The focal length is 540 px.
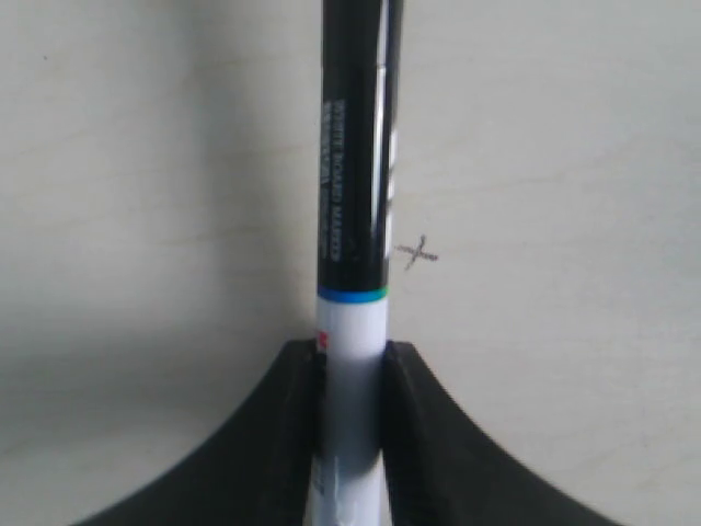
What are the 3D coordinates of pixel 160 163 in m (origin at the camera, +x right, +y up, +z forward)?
(-0.042, 0.017, 0.122)

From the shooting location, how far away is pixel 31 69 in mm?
119

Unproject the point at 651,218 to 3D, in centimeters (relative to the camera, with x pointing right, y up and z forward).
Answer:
(7.0, 0.5, 12.6)

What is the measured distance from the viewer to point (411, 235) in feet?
0.41

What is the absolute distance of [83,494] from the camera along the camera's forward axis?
0.435ft

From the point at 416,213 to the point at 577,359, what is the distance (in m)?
0.05

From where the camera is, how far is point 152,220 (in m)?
0.12

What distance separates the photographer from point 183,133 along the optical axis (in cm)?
12.1

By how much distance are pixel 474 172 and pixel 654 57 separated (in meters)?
0.05

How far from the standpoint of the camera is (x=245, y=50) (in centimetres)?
11.9

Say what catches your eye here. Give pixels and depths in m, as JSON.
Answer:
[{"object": "marker", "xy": [355, 196], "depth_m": 0.096}, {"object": "small pencilled cross", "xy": [416, 253], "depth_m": 0.126}]

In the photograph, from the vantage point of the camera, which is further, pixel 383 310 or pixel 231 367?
pixel 231 367

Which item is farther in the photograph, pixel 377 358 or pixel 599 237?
pixel 599 237

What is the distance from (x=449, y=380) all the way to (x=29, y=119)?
0.11m

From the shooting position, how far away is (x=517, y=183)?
0.12m

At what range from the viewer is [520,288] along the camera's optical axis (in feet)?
0.42

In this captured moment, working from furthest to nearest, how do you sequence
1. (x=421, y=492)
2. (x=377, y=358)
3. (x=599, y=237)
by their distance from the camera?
(x=599, y=237) → (x=377, y=358) → (x=421, y=492)
